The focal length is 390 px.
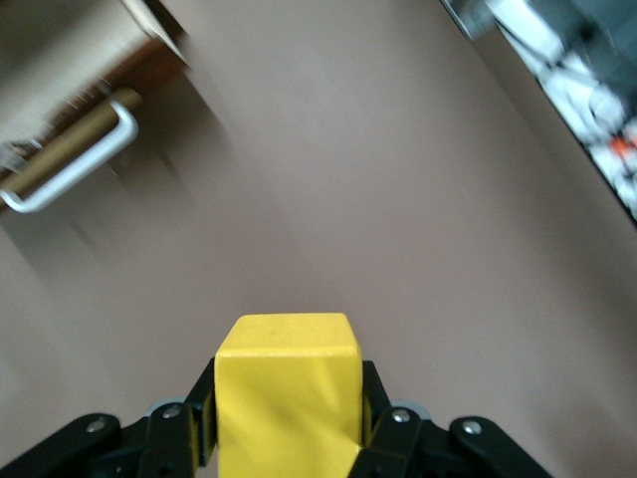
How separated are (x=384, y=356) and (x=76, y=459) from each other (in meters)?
0.492

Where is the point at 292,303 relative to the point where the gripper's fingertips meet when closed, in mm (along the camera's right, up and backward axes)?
(-31, -30, -392)

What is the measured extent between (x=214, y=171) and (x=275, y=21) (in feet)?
0.750

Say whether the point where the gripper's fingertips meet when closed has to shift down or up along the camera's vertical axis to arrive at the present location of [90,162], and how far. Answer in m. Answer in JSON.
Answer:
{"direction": "up", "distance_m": 0.144}

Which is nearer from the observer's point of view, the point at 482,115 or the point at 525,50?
the point at 525,50

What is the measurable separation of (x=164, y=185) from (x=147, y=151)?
0.055 meters

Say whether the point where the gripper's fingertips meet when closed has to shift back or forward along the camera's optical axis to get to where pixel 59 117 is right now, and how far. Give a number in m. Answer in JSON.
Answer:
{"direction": "forward", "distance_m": 0.230}

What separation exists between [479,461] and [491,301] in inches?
19.24

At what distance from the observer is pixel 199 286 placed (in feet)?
1.843

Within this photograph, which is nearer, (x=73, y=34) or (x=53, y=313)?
(x=73, y=34)

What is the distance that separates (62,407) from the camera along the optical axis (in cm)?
58.2

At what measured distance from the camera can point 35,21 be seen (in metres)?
0.436

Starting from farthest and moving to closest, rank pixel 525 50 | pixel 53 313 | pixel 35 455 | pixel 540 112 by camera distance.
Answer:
pixel 53 313
pixel 540 112
pixel 525 50
pixel 35 455

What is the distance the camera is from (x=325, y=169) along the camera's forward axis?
54.5cm

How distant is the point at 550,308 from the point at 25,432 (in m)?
0.803

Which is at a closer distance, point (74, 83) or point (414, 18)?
point (74, 83)

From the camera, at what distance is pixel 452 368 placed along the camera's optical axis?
0.546 metres

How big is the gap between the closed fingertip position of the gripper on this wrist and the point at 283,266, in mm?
393

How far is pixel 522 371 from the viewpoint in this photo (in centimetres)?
54.1

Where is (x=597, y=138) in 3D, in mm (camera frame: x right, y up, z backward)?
(331, 122, -456)

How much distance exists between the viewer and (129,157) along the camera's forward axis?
559mm

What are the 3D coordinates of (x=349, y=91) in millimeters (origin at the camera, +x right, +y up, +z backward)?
(40, 209, -538)

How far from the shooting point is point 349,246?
1.795ft

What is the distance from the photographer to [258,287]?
0.557 metres

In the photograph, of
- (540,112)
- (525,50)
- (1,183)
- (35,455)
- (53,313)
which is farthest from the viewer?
(53,313)

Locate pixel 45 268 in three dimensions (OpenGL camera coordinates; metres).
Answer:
(-0.415, -0.042, -0.574)

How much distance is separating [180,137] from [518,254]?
506 mm
